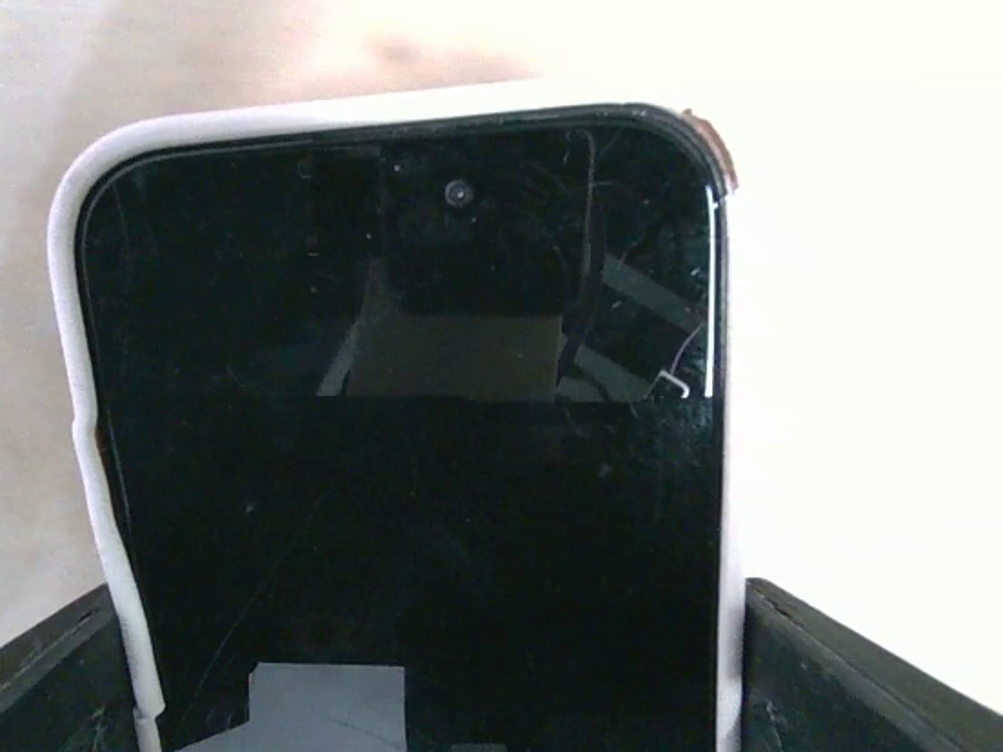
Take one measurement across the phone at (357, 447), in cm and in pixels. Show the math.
Real span: about 7.2 cm
Edge pixels: (78, 454), (724, 439)
Apparent span = sqrt((724 - 78)^2 + (454 - 439)^2) = 646 px
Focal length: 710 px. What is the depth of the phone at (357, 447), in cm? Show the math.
Depth = focal length * real span / apparent span = 710 * 7.2 / 646 = 7.9 cm
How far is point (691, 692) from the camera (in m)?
0.082
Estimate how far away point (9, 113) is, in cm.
10.2
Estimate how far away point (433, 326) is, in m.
0.076
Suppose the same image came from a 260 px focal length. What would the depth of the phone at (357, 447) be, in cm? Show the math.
Depth = focal length * real span / apparent span = 260 * 7.2 / 646 = 2.9 cm
